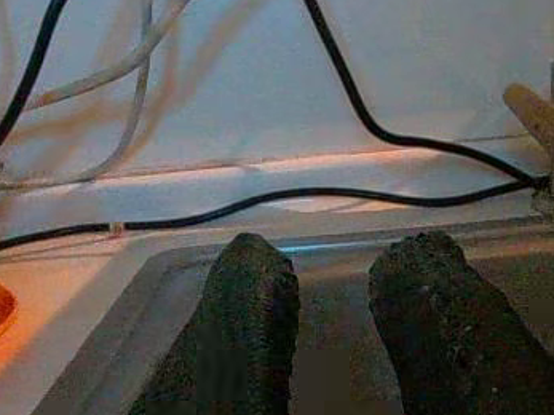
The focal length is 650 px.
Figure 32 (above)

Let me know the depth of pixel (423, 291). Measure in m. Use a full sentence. The z-distance from the camera to pixel (423, 291) is 0.085 m.
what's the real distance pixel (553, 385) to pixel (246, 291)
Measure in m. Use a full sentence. The distance of pixel (553, 385) from pixel (246, 291) is about 0.037 m.
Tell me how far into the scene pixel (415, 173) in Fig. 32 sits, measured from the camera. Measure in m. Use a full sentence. Along the camera's viewing axis, pixel (415, 173) in Fig. 32 is 0.405 m out.
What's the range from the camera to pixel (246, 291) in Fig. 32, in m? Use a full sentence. Relative to the camera, pixel (246, 291) in Fig. 32 sits at a depth of 0.081 m.
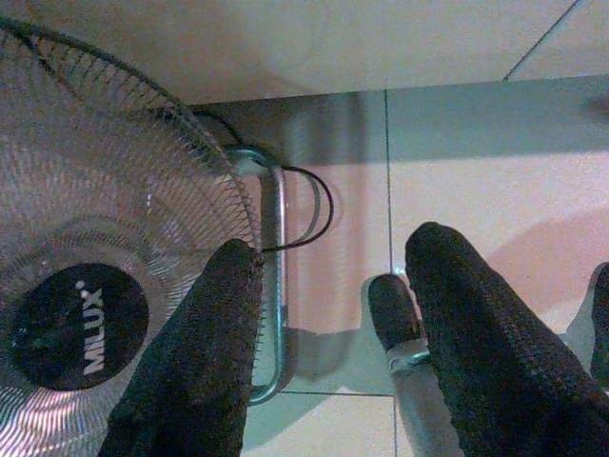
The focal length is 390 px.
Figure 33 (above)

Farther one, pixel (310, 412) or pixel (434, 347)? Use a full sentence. When pixel (310, 412) and pixel (434, 347) are compared by camera distance, the farther is pixel (310, 412).
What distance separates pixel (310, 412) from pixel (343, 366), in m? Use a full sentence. Taking depth into account, pixel (310, 412) and pixel (343, 366) are 0.089 m apart.
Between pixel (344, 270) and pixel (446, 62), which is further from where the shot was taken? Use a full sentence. Between pixel (446, 62) and pixel (344, 270), the one lying at greater depth is pixel (344, 270).
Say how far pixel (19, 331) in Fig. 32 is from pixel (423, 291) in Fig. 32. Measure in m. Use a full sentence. The 3D distance between pixel (19, 331) in Fig. 32 and pixel (423, 291) in Fig. 32 comes to 0.251 m.
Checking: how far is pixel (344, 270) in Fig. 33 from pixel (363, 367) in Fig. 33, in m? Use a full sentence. Pixel (363, 367) in Fig. 33 lies at a distance from pixel (344, 270) in Fig. 33 of about 0.153 m.
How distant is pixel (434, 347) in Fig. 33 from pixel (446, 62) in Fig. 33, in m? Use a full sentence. The Euclidean distance from pixel (446, 62) in Fig. 33 to pixel (434, 347) in Fig. 33 measures 0.473 m.
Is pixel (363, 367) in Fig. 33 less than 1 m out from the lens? Yep
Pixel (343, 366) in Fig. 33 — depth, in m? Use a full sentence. The z-distance from the camera to pixel (343, 366) in Fig. 33 is 0.601 m.
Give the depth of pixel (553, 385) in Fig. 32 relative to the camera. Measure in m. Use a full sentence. The distance from the camera to pixel (553, 385) in Fig. 32 is 0.066 m.
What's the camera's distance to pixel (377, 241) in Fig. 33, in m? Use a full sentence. The camera sees pixel (377, 241) in Fig. 33 at a depth of 0.611 m.
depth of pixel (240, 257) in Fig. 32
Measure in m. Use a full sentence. The distance between the lens and pixel (240, 257) in Fig. 32 is 0.093 m.
